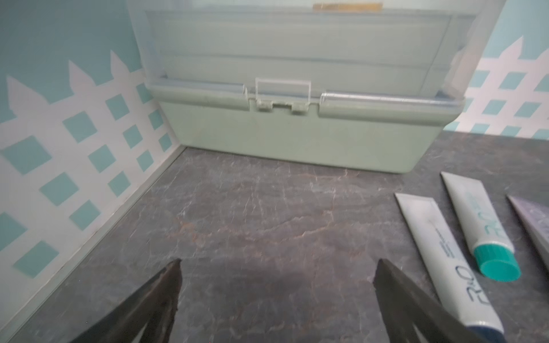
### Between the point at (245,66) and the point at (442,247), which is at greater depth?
the point at (245,66)

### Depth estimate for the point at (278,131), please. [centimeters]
roughly 27.1cm

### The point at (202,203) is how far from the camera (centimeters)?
roughly 25.9cm

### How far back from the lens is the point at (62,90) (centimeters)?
roughly 21.8cm

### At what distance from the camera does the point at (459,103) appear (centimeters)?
roughly 20.9cm

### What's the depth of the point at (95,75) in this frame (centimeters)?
roughly 24.6cm

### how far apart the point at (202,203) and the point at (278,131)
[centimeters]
roughly 13.9cm

